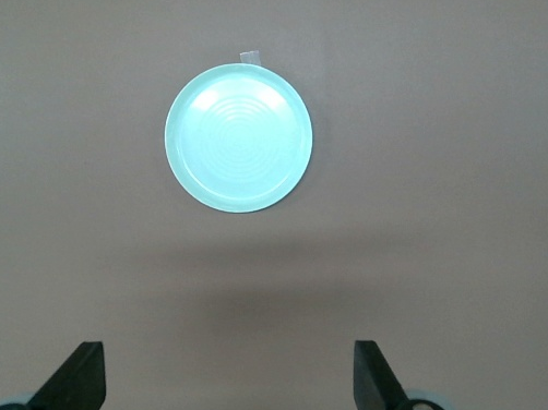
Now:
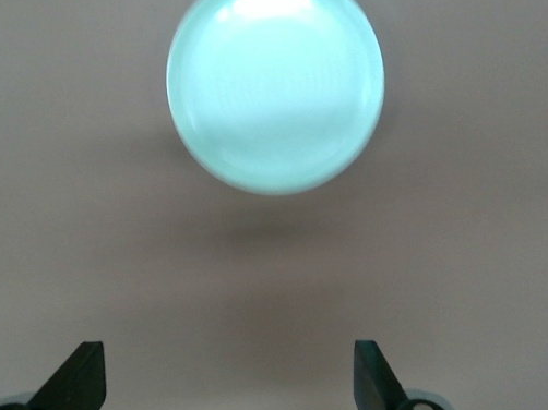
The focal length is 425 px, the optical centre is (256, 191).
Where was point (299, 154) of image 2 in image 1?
[255, 189]
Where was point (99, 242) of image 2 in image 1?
[105, 248]
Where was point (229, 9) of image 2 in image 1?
[211, 88]
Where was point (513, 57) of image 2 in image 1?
[405, 128]
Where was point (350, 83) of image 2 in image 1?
[292, 140]
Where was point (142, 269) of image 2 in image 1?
[134, 272]
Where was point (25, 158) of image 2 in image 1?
[62, 181]
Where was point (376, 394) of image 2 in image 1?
on the gripper
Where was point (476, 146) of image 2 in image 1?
[384, 190]
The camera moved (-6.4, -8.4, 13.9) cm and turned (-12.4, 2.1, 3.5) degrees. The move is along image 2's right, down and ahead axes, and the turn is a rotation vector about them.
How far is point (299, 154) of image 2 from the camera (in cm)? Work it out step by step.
Match in image 1: (255, 189)
Lens distortion: small
With the camera's turn undone = (255, 189) rotated by (12.4, -2.1, -3.5) degrees = (236, 96)
Shift in x = 236 - 299 = -63 px
Pixels from centre = 236 - 256 = -20 px
Depth = (focal length × move right - pixels from centre × move ahead) / shift = (425 × (-6.4) - (-20) × 13.9) / (-63) = (-2720 - (-278)) / (-63) = -2442 / (-63) = 38.8 cm
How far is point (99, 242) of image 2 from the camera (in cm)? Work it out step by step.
Match in image 1: (105, 248)
Lens distortion: small
With the camera's turn undone = (105, 248) rotated by (12.4, -2.1, -3.5) degrees = (89, 165)
Shift in y = 165 - 242 = -77 px
Pixels from centre = 165 - 191 = -26 px
Depth = (focal length × move down - pixels from centre × move ahead) / shift = (425 × (-8.4) - (-26) × 13.9) / (-77) = (-3570 - (-361.4)) / (-77) = -3208.6 / (-77) = 41.7 cm
